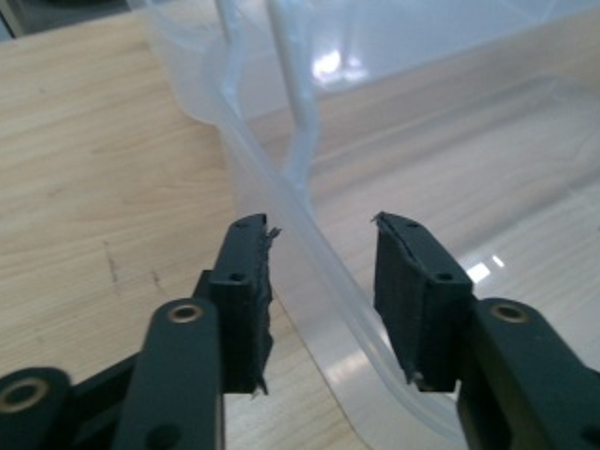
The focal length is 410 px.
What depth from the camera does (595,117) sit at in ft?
1.04

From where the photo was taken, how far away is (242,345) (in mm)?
76

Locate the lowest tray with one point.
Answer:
(325,272)

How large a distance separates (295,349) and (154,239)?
10.6 cm

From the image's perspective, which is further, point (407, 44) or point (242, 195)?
point (407, 44)

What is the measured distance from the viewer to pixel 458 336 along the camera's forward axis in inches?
3.05

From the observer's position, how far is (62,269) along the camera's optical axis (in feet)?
0.74

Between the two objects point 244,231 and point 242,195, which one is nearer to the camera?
point 244,231

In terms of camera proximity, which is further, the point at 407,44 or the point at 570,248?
the point at 407,44

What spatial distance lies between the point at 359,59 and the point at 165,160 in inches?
7.52

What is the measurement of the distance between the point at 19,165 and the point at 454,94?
32.7cm

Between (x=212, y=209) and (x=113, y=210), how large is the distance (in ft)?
0.20

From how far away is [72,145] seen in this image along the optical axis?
282 mm

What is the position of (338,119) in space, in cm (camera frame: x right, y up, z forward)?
(2.8, 7.9, 30.7)

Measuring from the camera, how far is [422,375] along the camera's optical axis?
8.1 cm

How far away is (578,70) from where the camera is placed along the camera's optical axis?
35.4 centimetres

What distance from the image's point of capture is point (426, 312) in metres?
0.08

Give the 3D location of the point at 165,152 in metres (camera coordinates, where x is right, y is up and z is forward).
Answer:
(-0.094, 0.051, 0.281)
